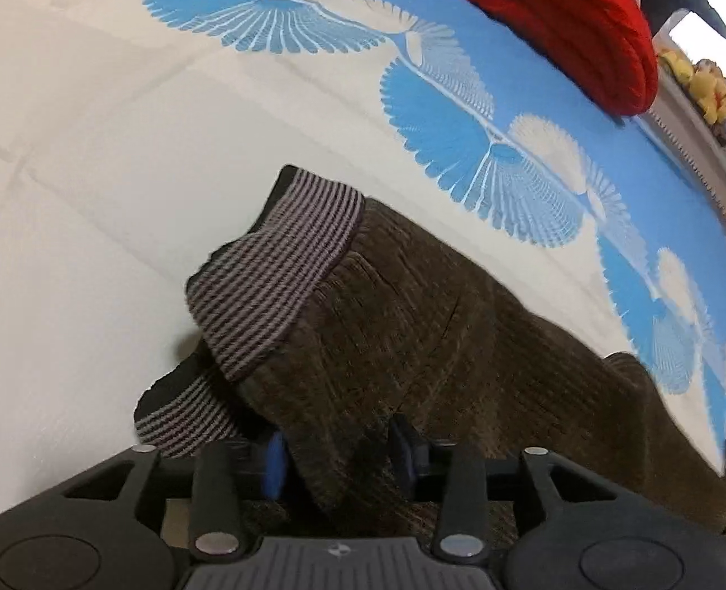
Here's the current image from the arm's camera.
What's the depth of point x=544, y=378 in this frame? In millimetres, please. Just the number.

179

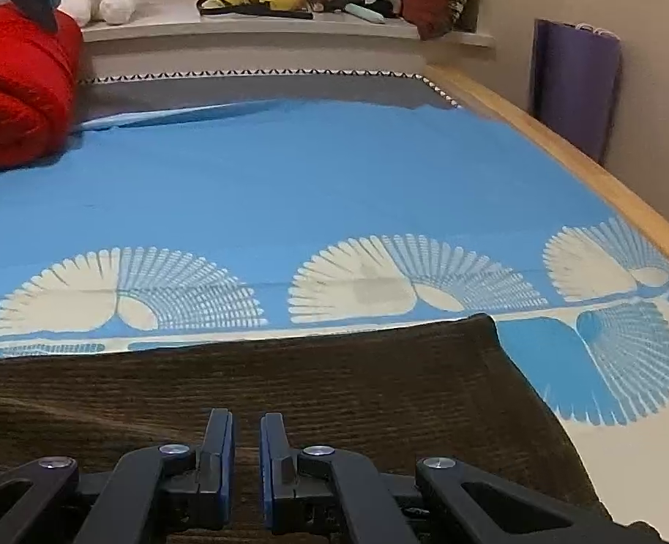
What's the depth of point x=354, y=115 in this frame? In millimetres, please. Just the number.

962

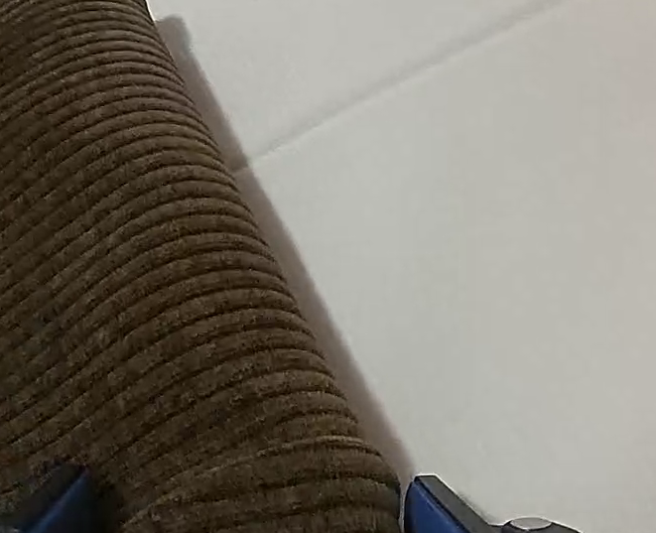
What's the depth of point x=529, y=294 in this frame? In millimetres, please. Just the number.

183

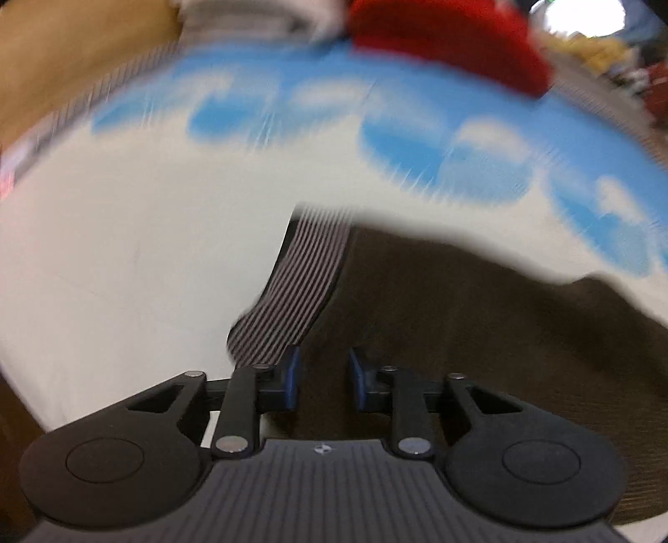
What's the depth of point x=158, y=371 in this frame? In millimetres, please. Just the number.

189

